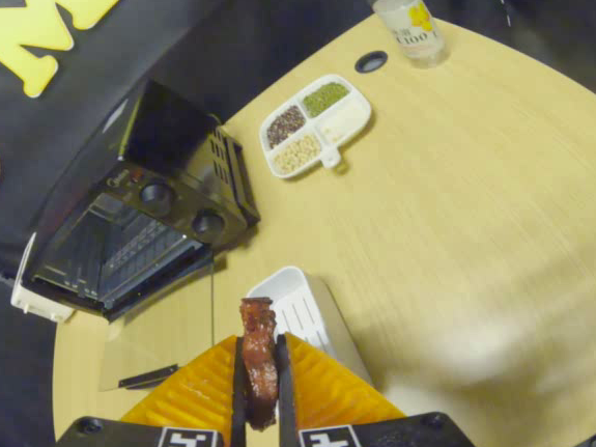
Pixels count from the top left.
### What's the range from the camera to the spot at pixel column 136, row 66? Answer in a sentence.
The spot at pixel column 136, row 66 is at a depth of 558 millimetres.

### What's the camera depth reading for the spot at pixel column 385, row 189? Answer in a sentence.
The spot at pixel column 385, row 189 appears at a camera distance of 343 millimetres.

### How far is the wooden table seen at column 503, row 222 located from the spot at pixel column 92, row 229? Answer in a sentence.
The segment joining the wooden table seen at column 503, row 222 and the spot at pixel column 92, row 229 has a length of 654 millimetres.

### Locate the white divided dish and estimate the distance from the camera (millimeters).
column 316, row 123, 427 millimetres

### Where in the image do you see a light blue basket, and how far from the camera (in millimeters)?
No light blue basket in view, so I can't say.

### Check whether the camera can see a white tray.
Yes.

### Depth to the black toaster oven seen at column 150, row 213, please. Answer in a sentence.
The depth of the black toaster oven seen at column 150, row 213 is 333 millimetres.

